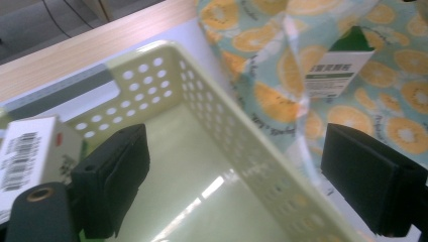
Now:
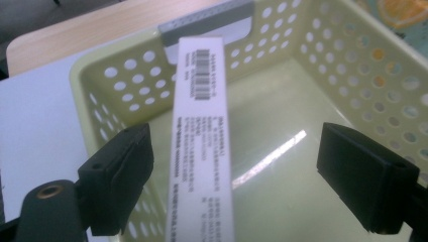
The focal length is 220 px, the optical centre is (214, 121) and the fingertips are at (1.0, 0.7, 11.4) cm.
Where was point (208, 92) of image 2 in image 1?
[20, 180]
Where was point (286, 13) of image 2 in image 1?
[151, 71]
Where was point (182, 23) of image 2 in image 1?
[30, 100]
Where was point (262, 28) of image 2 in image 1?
[131, 87]
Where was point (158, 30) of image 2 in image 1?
[4, 110]
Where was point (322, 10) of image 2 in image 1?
[182, 66]
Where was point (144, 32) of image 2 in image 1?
out of view
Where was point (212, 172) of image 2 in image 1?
out of view
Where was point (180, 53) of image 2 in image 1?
[6, 139]
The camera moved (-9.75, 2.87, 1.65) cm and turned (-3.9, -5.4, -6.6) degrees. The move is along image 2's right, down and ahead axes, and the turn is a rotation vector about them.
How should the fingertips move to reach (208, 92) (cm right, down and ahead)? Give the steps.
In image 1: (20, 180)
Lens distortion: small
Without the rotation = (20, 180) rotated by (3.9, 5.4, 6.6) degrees = (52, 141)
Disparity in x = 52 - 208 = -156 px
Pixels from centre = 52 - 214 = -162 px
Depth = (focal length * move right - pixels from centre * move ahead) / disparity = (220 * (-9.75) - (-162) * 1.65) / (-156) = (-2145 - (-267.3)) / (-156) = -1877.7 / (-156) = 12.0 cm
Right of the camera = (x - centre x) * depth / focal length = (208 - 214) * 12.0 / 220 = -0.3 cm
Down from the camera = (y - centre y) * depth / focal length = (92 - 121) * 12.0 / 220 = -1.6 cm
Offset = (right, down, depth) - fingertips = (-0.3, -1.6, 12.0) - (1.0, 0.7, 11.4) = (-1.3, -2.3, 0.6) cm
Between the fingers? no
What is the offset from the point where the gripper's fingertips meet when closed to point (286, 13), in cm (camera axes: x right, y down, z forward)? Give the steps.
In image 1: (151, 71)
Lens distortion: small
Without the rotation = (151, 71) rotated by (3.9, 5.4, 6.6) degrees = (179, 50)
Disparity in x = 179 - 286 = -107 px
Pixels from centre = 179 - 214 = -35 px
Depth = (focal length * move right - pixels from centre * move ahead) / disparity = (220 * (-9.75) - (-35) * 1.65) / (-107) = (-2145 - (-57.75)) / (-107) = -2087.25 / (-107) = 19.5 cm
Right of the camera = (x - centre x) * depth / focal length = (286 - 214) * 19.5 / 220 = 6.4 cm
Down from the camera = (y - centre y) * depth / focal length = (13 - 121) * 19.5 / 220 = -9.6 cm
Offset = (right, down, depth) - fingertips = (6.4, -9.6, 19.5) - (1.0, 0.7, 11.4) = (5.4, -10.3, 8.1) cm
Between the fingers? no
